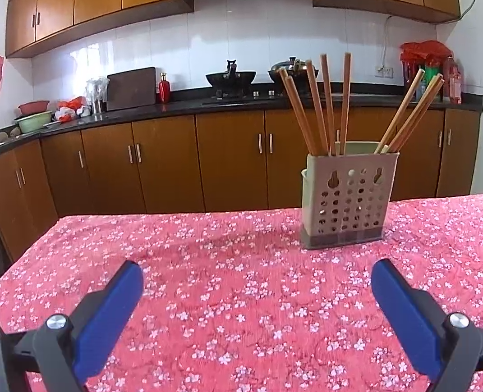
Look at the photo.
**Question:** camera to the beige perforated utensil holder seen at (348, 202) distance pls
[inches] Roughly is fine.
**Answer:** 14 in.

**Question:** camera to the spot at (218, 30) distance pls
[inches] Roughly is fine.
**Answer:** 69 in.

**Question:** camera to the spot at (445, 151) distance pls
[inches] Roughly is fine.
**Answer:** 57 in.

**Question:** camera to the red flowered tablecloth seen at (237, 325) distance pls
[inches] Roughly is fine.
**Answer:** 10 in.

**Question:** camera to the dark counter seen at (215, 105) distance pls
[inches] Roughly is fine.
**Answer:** 56 in.

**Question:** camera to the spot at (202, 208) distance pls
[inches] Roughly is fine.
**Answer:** 65 in.

